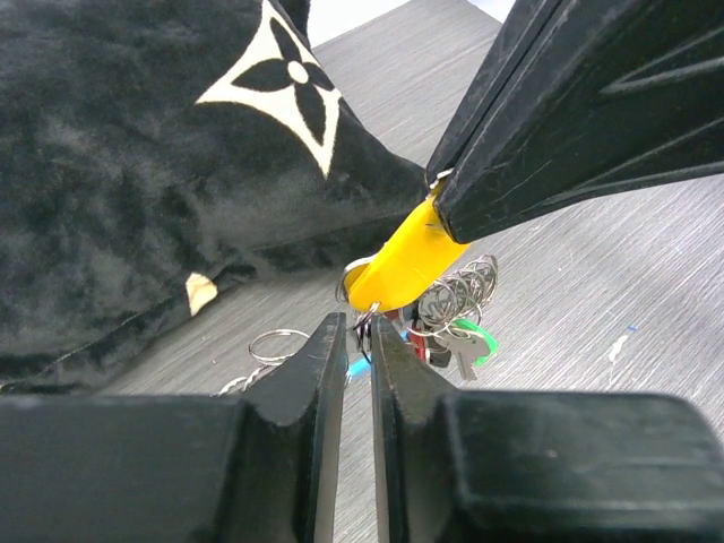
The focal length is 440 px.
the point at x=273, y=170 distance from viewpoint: 0.340 m.
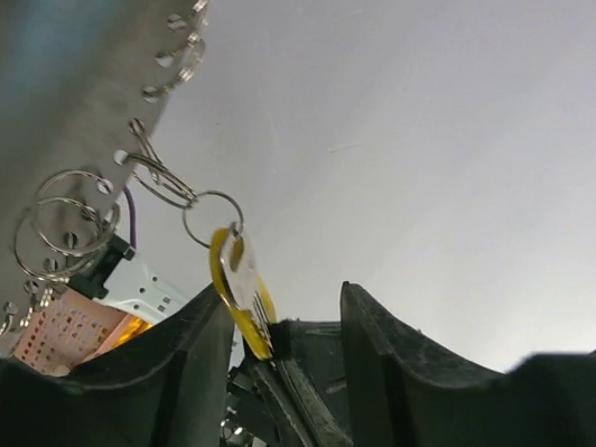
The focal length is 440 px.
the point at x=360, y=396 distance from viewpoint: 0.103 m.
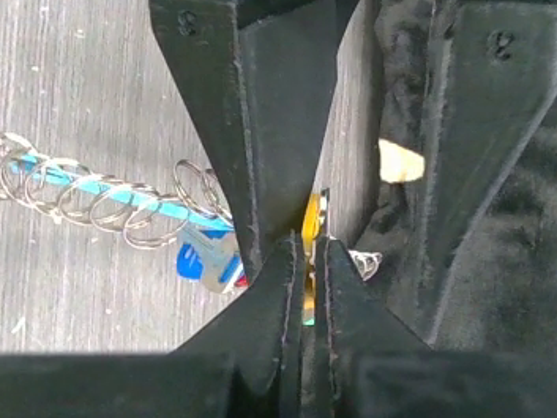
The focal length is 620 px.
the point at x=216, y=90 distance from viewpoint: 0.138 m.
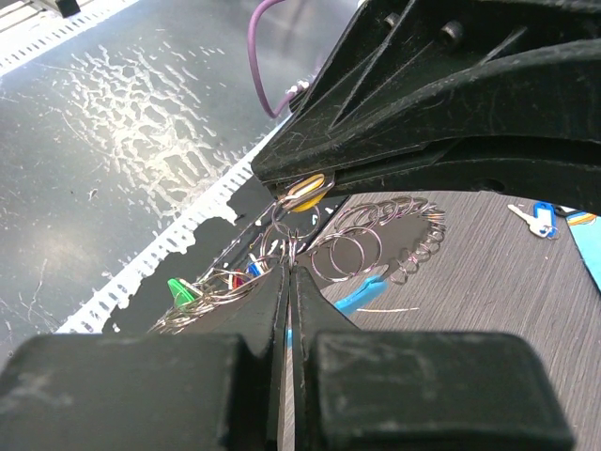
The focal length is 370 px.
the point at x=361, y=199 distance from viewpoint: 0.432 m.
